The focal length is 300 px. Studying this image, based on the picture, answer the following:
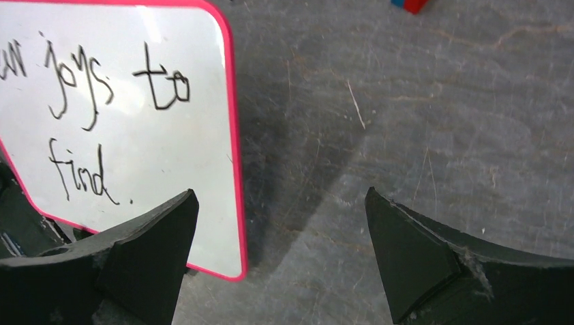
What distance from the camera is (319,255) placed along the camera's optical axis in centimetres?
33.9

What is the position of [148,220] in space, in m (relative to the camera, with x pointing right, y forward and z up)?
(-0.047, 0.100, -0.020)

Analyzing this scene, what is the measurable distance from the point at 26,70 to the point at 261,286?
1.107 ft

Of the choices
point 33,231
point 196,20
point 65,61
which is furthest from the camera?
point 33,231

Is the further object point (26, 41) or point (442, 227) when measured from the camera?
point (26, 41)

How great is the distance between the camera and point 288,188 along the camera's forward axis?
366mm

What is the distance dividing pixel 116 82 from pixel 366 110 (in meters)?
0.271

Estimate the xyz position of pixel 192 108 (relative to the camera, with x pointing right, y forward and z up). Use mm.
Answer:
(-77, 240, 44)

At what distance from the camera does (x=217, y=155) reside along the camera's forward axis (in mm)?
253

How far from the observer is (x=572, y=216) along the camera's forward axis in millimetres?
291

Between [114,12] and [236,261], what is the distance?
25.0 cm

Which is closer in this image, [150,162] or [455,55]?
[150,162]

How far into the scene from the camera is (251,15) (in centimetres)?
44.2

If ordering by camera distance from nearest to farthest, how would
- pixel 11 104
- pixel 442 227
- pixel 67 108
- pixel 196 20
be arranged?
pixel 442 227 < pixel 196 20 < pixel 67 108 < pixel 11 104

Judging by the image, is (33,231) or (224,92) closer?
(224,92)

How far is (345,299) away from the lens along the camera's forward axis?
12.67 inches

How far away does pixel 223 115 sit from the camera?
0.762 ft

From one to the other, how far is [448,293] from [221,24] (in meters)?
0.198

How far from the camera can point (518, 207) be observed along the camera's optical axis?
303 millimetres

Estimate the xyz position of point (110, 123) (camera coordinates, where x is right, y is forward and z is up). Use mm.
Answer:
(-172, 284, 38)

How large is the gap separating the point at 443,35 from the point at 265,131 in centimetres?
25.2

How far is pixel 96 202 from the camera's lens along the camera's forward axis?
0.356 m

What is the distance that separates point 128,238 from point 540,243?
1.207 feet
